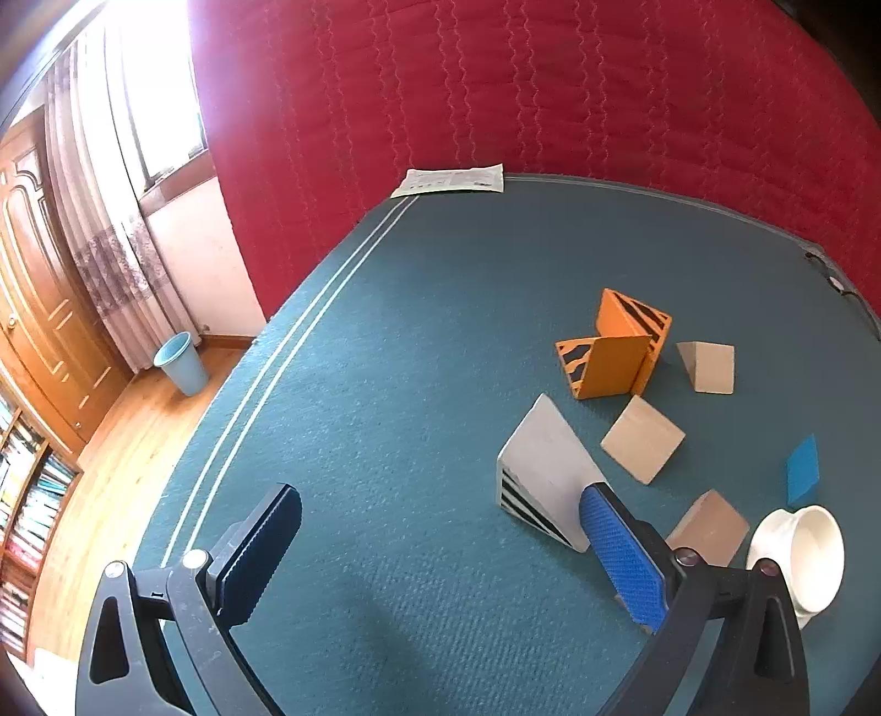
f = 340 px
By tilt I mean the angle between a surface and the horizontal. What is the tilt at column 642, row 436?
45 deg

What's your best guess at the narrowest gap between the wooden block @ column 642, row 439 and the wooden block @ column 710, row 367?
0.048 metres

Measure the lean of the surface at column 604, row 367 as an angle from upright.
1 deg

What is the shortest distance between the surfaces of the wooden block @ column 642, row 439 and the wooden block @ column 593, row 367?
0.016 metres

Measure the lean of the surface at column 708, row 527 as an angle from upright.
88 deg

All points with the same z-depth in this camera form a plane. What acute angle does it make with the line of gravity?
44 deg

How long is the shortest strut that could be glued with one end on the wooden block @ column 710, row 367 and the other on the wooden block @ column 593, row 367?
0.043 metres

